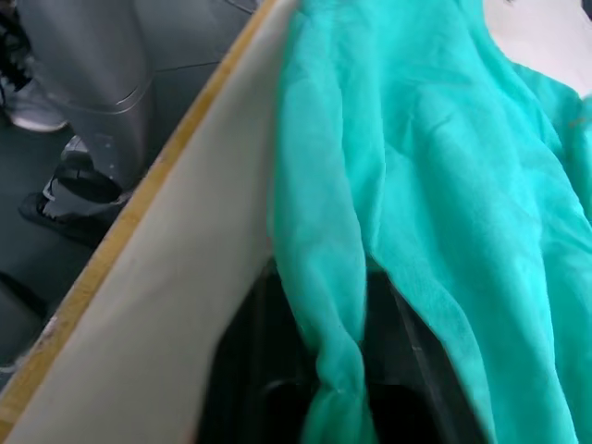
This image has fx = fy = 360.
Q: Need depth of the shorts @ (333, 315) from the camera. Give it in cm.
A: 6.0 centimeters
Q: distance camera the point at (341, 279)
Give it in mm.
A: 64 millimeters
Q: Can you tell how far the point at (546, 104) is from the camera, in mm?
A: 209 millimeters
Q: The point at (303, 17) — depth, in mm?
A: 125 millimeters
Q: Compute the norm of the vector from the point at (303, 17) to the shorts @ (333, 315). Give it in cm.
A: 10.8 centimeters
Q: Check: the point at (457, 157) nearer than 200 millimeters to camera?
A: Yes
